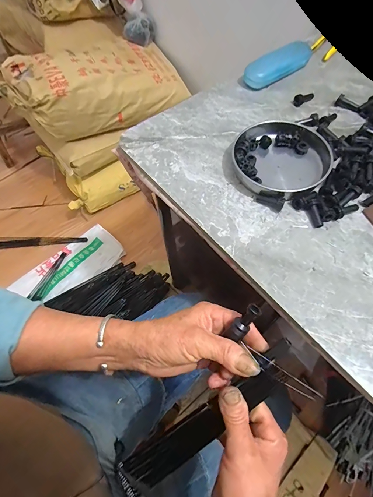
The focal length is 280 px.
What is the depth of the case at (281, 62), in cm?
53.0
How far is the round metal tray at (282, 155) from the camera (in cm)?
42.2
